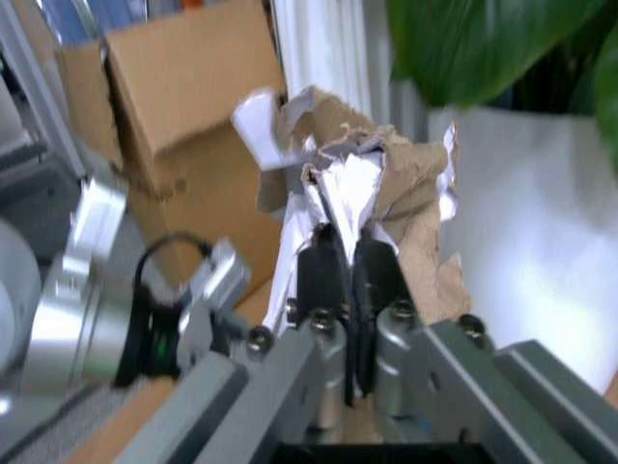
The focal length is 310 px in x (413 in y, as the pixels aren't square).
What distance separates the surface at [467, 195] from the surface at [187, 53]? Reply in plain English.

0.547 m

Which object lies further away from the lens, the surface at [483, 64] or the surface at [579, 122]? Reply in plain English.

Probably the surface at [579, 122].

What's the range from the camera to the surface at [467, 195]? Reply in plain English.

Approximately 0.471 m.

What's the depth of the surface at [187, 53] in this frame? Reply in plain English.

It's about 0.608 m away.

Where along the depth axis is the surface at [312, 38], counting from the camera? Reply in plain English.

It's about 0.601 m away.

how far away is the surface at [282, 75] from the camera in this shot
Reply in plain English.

Depth: 0.718 m.

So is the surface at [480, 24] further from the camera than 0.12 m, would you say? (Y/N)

Y

